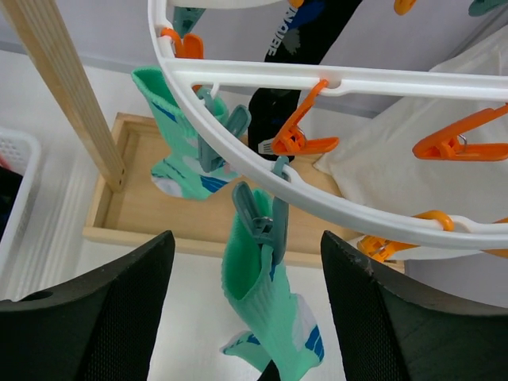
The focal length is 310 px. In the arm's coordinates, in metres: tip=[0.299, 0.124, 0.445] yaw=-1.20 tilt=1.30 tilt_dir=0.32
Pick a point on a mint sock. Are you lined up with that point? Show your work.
Mint sock: pixel (291, 335)
Where the gripper would land if it went straight down: (204, 304)
Gap right in the picture ≈ 0.068 m
Gap up in the picture ≈ -0.046 m
Picture right, in the arm's axes = (cos(yaw), sin(yaw)) = (cos(-1.20), sin(-1.20)) = (0.362, -0.932)
Picture up, in the arm's axes = (-sin(yaw), cos(yaw)) = (0.932, 0.362)
Move = gap right × picture right + gap up × picture up = 0.068 × (0.362, -0.932) + (-0.046) × (0.932, 0.362) = (-0.018, -0.080) m
Goal = tip + move = (0.299, 0.124) + (-0.018, -0.080) = (0.281, 0.044) m
Length of the move = √((-0.018)² + (-0.080)²) = 0.082 m
Lined up (within 0.02 m)? 0.082 ≥ 0.02, so no
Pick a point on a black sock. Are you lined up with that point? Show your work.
Black sock: pixel (309, 29)
Where the gripper would land if it went straight down: (204, 304)
Gap right in the picture ≈ 0.092 m
Gap up in the picture ≈ 0.291 m
Picture right, in the arm's axes = (cos(yaw), sin(yaw)) = (cos(-1.20), sin(-1.20)) = (0.362, -0.932)
Picture up, in the arm's axes = (-sin(yaw), cos(yaw)) = (0.932, 0.362)
Move = gap right × picture right + gap up × picture up = 0.092 × (0.362, -0.932) + 0.291 × (0.932, 0.362) = (0.305, 0.020) m
Goal = tip + move = (0.299, 0.124) + (0.305, 0.020) = (0.604, 0.144) m
Length of the move = √(0.305² + 0.020²) = 0.306 m
Lined up (within 0.02 m)? 0.306 ≥ 0.02, so no
